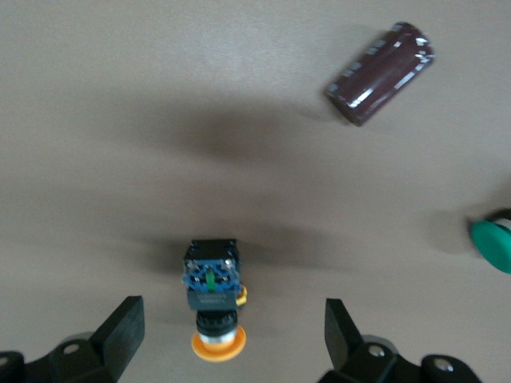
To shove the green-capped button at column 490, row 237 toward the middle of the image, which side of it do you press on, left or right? right
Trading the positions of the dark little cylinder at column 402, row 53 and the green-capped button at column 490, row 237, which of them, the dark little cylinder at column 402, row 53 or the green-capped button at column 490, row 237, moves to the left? the green-capped button
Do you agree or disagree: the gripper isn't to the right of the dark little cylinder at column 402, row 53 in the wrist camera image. agree
